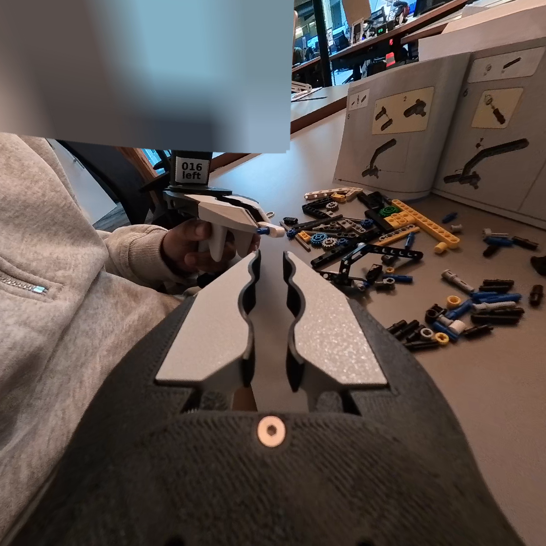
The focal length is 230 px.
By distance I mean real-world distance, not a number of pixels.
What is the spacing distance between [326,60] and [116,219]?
356.4 cm

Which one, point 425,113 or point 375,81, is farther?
point 375,81

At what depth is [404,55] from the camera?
2266mm

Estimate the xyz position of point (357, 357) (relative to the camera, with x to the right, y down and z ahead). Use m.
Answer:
(0.026, 0.026, 0.070)

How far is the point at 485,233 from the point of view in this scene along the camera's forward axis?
0.205 m

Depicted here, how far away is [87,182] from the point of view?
386.8 centimetres

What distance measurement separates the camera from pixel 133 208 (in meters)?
1.019

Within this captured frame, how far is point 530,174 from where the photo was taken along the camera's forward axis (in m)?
0.192

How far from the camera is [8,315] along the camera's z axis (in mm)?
137

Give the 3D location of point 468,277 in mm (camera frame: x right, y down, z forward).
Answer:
(159, 4, 186)

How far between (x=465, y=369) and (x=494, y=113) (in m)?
0.225

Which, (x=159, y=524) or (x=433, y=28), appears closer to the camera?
(x=159, y=524)

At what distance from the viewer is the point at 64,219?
0.218 m

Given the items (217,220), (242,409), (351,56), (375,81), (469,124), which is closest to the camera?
(242,409)

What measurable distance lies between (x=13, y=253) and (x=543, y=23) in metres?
0.414

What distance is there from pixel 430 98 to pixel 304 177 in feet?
0.823

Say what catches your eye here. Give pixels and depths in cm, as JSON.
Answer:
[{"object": "open grey instruction booklet", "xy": [437, 127], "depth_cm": 23.6}, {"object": "green gear", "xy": [388, 210], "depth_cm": 27.8}, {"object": "long yellow holed beam", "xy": [425, 223], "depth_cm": 23.7}]

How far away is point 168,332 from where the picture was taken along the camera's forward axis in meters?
0.078
